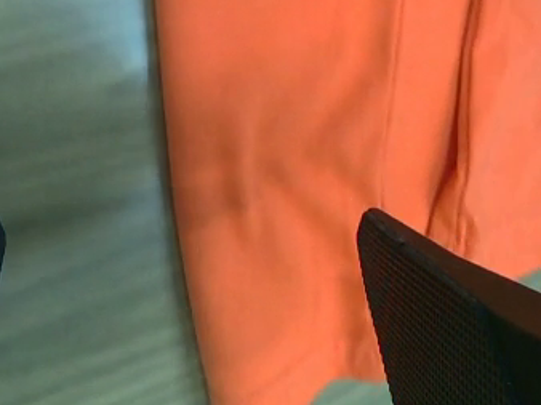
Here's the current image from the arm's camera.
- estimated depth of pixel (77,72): 15.3 cm.
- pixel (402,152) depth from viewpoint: 22.5 cm.
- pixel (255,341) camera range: 21.6 cm.
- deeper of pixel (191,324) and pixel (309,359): Pixel (309,359).
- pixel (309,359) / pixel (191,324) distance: 5.4 cm.
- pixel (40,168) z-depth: 15.8 cm.
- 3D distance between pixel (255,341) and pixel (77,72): 11.0 cm.
